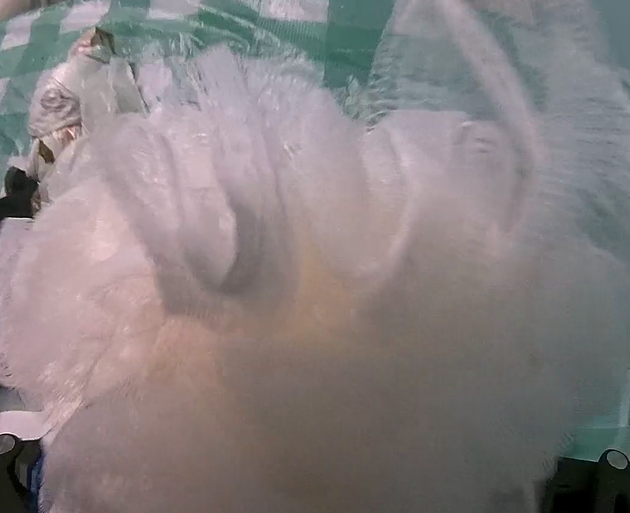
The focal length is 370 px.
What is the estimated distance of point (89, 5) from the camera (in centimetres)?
17.3

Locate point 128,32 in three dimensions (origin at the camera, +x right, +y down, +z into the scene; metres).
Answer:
(-0.107, -0.136, 0.173)

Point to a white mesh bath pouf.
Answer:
(314, 310)

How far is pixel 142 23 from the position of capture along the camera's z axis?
0.17m

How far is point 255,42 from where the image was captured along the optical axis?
0.558 feet

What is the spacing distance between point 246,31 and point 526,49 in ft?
0.49

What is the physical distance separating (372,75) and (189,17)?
0.11 meters

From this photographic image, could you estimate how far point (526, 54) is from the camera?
0.498 ft

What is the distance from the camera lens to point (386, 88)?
0.505ft

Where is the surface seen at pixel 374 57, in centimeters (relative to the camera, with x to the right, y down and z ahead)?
(3.2, -9.7, 16.3)

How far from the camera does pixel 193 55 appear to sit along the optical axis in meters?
0.17

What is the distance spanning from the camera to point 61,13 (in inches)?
6.85

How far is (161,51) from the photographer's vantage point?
17.0 cm
